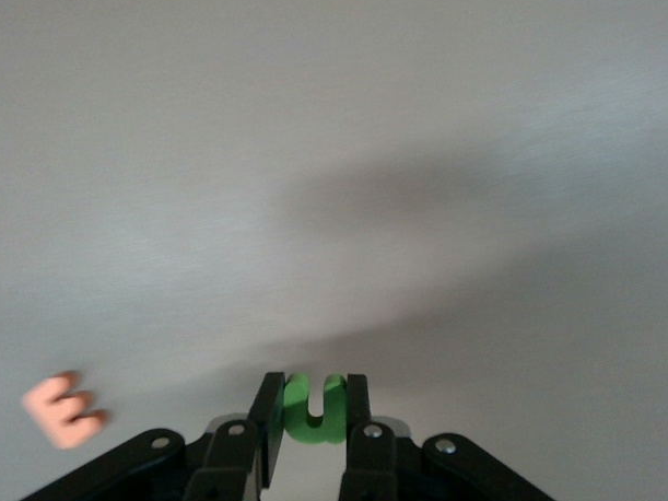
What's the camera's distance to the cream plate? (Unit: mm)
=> There isn't a cream plate in this view.
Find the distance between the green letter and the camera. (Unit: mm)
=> 145 millimetres or so.
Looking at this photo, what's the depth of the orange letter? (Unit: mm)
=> The depth is 192 millimetres.
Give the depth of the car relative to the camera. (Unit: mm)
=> This photo doesn't show any car.
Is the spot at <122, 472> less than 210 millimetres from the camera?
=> yep
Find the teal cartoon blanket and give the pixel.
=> I don't see the teal cartoon blanket anywhere in the frame.
